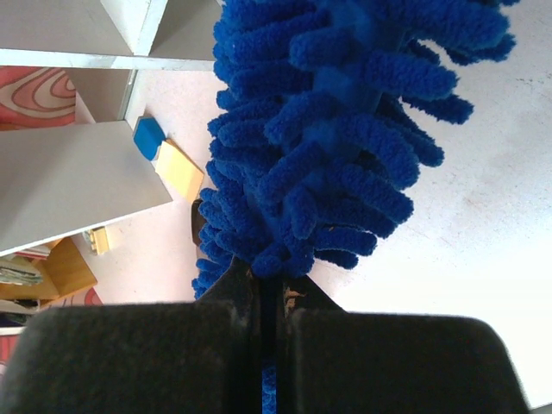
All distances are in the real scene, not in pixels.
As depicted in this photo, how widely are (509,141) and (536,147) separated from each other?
1.4 cm

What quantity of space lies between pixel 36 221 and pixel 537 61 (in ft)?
1.50

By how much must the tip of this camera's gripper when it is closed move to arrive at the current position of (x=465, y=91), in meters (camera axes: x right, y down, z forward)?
(0.122, -0.093, 0.065)

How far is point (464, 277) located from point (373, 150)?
207mm

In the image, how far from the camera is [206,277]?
146mm

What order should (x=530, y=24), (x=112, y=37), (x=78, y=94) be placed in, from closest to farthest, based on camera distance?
(x=530, y=24)
(x=112, y=37)
(x=78, y=94)

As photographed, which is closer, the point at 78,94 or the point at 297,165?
the point at 297,165

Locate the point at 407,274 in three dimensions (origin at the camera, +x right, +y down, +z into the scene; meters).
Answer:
(0.107, 0.052, 0.275)

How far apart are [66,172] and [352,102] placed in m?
0.43

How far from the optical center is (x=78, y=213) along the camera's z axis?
0.40m

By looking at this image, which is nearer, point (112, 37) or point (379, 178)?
point (379, 178)

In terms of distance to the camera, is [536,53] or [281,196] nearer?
[281,196]

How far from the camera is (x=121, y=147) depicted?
0.48 metres

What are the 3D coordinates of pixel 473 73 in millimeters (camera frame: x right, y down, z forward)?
(122, -85, 209)

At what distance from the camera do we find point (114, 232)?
659 mm

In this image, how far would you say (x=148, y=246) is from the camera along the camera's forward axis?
1.886 ft

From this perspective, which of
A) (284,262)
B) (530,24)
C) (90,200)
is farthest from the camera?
(90,200)

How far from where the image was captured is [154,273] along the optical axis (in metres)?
0.59

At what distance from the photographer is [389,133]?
82 millimetres

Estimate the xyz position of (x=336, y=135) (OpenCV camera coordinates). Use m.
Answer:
(0.016, -0.019, 0.087)

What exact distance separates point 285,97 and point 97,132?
18.19 inches

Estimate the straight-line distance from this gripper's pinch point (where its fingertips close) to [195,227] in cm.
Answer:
22.1

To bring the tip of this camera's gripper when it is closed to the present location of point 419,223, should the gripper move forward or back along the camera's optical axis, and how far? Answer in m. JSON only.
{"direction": "forward", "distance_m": 0.108}

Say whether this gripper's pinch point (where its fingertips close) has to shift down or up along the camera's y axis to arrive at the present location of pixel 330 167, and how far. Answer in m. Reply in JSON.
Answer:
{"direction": "up", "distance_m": 0.029}

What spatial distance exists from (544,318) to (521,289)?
22 mm

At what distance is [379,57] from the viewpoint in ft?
0.25

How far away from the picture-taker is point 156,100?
0.44 m
